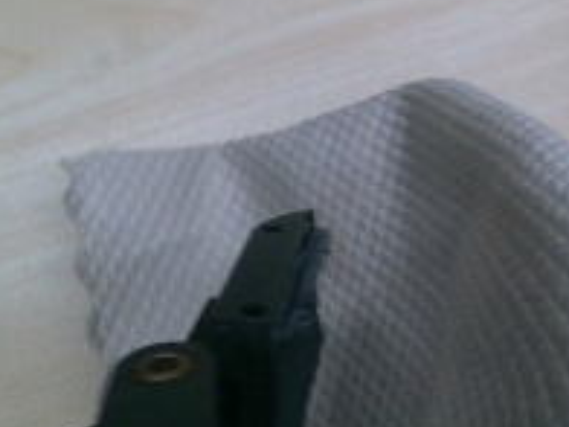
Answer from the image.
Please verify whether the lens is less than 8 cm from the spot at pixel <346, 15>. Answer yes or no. No
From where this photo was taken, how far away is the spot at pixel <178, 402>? 6.8 cm
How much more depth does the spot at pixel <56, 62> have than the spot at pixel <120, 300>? 3.5 cm
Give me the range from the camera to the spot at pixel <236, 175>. 14.6 cm
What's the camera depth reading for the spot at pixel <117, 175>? 14.8 cm
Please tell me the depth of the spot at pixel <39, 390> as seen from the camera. 14.2 cm
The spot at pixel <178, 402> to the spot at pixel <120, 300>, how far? 6.6 cm
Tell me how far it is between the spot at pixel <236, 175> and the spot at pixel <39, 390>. 6.2 cm
